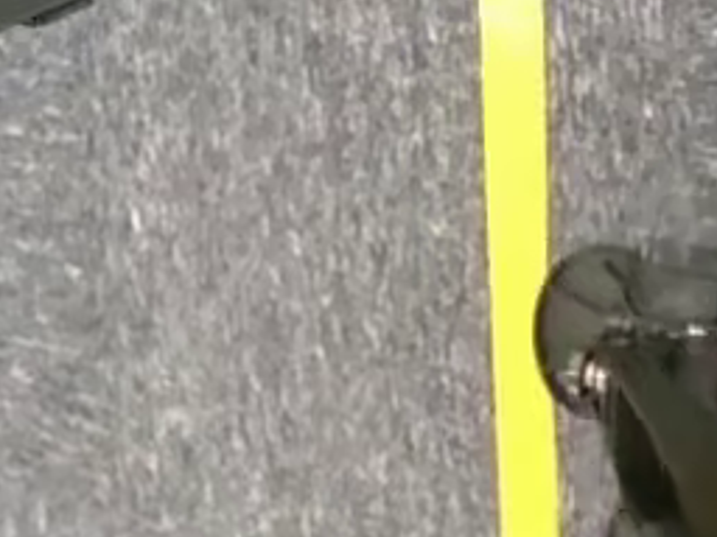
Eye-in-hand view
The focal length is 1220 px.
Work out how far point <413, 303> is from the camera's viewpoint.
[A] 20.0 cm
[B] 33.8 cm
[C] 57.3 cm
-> [C] 57.3 cm
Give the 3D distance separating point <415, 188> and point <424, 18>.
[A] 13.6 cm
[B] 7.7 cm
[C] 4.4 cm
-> [B] 7.7 cm
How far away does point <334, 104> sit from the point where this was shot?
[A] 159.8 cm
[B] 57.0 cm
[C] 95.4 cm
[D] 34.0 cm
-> [B] 57.0 cm
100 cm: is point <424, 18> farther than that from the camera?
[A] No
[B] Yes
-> [A] No
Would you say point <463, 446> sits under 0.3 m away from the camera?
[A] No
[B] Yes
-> [A] No
